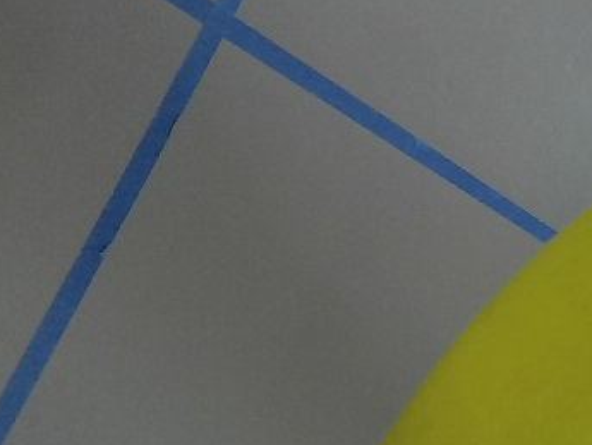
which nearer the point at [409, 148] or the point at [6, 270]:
point at [6, 270]
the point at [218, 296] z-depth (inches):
14.2
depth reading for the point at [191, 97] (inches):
12.9
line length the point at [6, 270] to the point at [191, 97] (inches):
3.8
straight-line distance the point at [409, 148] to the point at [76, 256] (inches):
6.6
